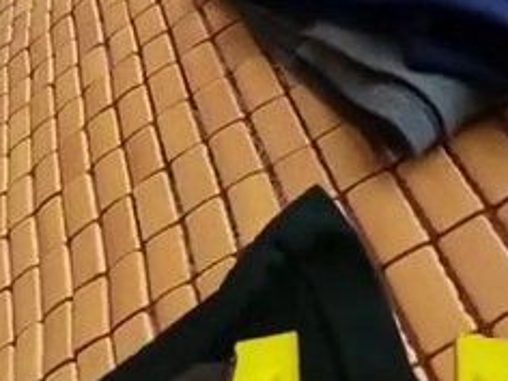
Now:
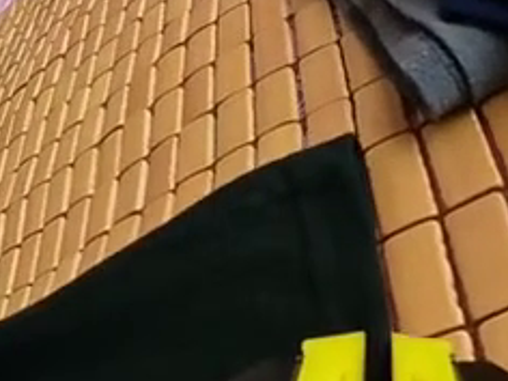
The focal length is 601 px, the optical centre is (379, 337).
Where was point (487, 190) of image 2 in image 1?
[471, 215]
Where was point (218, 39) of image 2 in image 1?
[152, 99]
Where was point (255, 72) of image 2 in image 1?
[203, 128]
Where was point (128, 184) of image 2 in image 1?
[81, 248]
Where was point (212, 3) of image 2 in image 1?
[134, 64]
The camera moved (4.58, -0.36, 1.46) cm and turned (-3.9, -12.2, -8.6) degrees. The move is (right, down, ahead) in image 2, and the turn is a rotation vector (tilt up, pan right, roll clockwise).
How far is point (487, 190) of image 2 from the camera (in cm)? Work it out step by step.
Match in image 1: (471, 215)
Lens distortion: small
Corrected for the turn = (471, 215) rotated by (3.9, 12.2, 8.6) degrees = (633, 189)
Disparity in x = 633 - 487 = 146 px
Pixels from centre = 633 - 379 = 254 px
Depth = (focal length × move right - pixels from centre × move ahead) / disparity = (601 × 4.58 - 254 × 1.46) / 146 = (2752.58 - 370.84) / 146 = 2381.74 / 146 = 16.3 cm
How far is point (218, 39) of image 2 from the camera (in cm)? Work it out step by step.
Match in image 1: (152, 99)
Lens distortion: too large to triangulate
Depth by eye ≈ 26.6 cm
